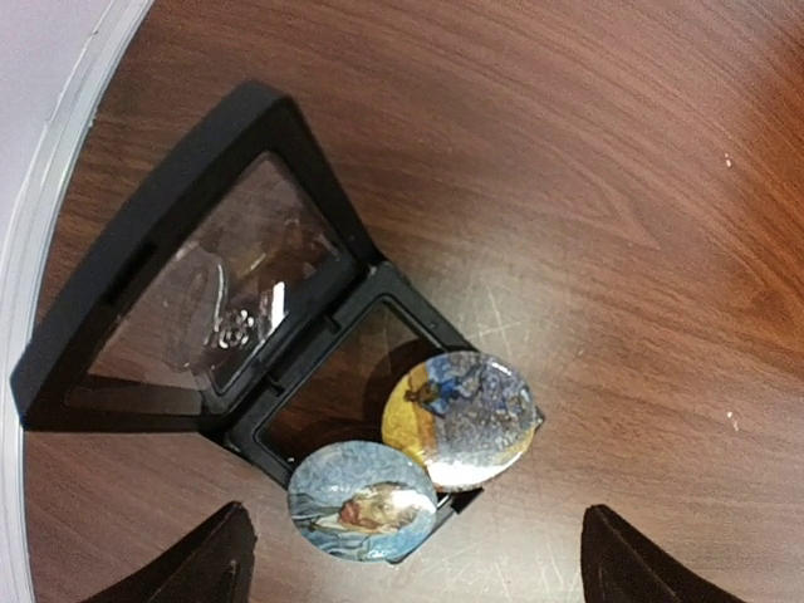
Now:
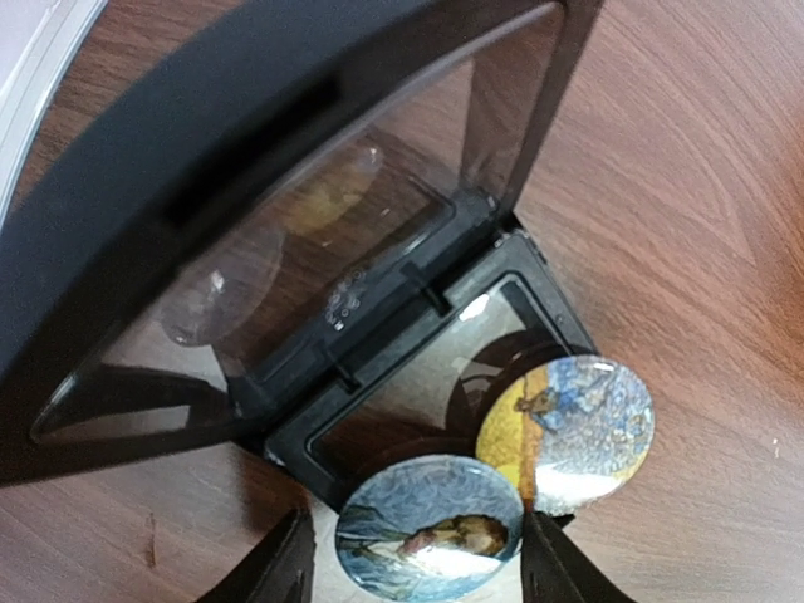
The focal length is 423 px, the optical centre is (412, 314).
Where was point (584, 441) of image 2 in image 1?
[471, 422]
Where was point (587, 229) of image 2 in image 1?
[460, 249]
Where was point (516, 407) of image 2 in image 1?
[406, 398]
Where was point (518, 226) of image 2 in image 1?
[385, 260]
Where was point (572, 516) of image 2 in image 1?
[481, 490]
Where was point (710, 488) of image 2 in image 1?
[655, 464]
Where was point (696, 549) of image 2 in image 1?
[659, 526]
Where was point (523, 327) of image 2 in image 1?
[415, 335]
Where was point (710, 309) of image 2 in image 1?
[609, 297]
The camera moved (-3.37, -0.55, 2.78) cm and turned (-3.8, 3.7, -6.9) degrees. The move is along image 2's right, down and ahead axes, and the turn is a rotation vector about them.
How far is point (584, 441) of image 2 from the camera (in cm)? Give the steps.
Match in image 1: (471, 422)
Lens distortion: too large to triangulate
Depth by eye ≈ 8.7 cm
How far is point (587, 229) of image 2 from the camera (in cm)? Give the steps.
Match in image 1: (460, 249)
Lens distortion: too large to triangulate
Depth by eye ≈ 9.6 cm
